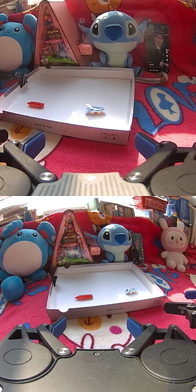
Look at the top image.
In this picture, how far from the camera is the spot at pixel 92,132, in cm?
23.7
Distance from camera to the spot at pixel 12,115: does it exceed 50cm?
No.
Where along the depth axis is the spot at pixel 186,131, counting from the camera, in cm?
24.8
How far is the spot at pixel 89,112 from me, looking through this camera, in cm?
31.0
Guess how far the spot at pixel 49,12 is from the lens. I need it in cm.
36.7
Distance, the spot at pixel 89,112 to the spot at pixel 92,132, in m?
0.078
